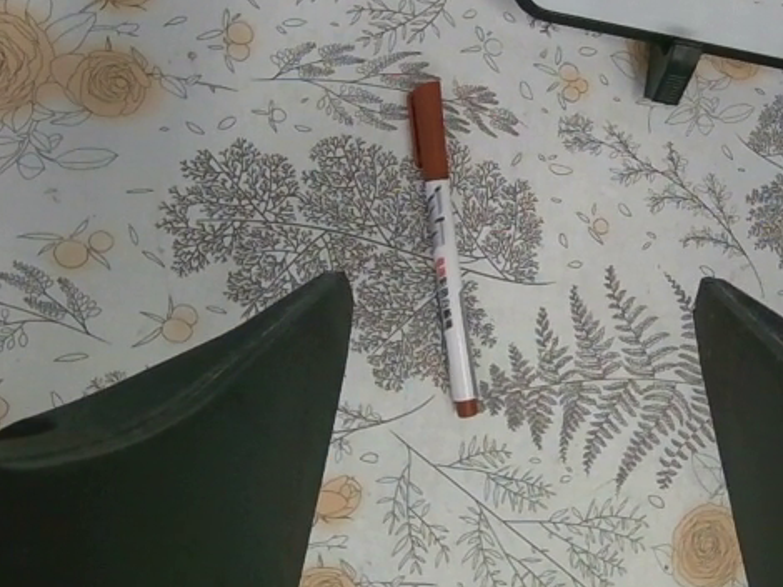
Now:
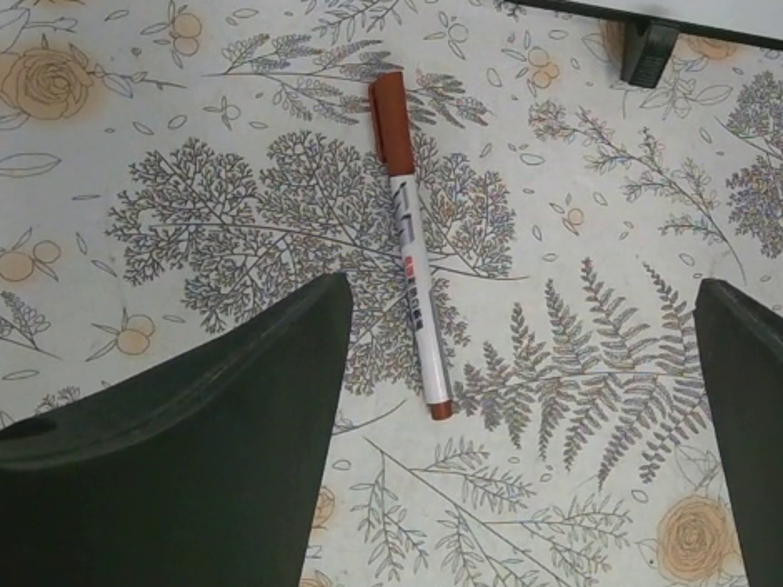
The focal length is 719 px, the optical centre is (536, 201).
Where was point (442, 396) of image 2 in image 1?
[468, 394]
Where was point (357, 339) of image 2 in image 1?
[388, 336]
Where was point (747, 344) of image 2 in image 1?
on the gripper
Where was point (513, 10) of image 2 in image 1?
[546, 27]
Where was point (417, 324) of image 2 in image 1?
[446, 323]
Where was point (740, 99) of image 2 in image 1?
[761, 118]
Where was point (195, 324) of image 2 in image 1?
[236, 315]
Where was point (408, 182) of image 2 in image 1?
[442, 187]
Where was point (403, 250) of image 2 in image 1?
[436, 252]
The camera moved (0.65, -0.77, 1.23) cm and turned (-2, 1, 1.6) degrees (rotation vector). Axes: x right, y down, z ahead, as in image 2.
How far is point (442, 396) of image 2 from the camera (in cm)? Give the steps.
In image 1: (468, 394)
Lens distortion: small
Corrected for the turn = (468, 394) rotated by (2, -1, -1.6) degrees = (461, 370)
Shift in y = 370 - 396 = -26 px
Pixels from centre = 370 - 201 = 169 px
Depth = (focal length × move down - pixels from centre × move ahead) / shift = (719 × (-0.77) - 169 × 1.23) / (-26) = (-553.63 - 207.87) / (-26) = -761.5 / (-26) = 29.3 cm
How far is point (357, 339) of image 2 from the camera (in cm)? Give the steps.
In image 1: (388, 336)
Lens distortion: small
Corrected for the turn = (388, 336) rotated by (2, -1, -1.6) degrees = (379, 315)
Shift in y = 315 - 339 = -24 px
Pixels from centre = 315 - 201 = 114 px
Depth = (focal length × move down - pixels from centre × move ahead) / shift = (719 × (-0.77) - 114 × 1.23) / (-24) = (-553.63 - 140.22) / (-24) = -693.85 / (-24) = 28.9 cm
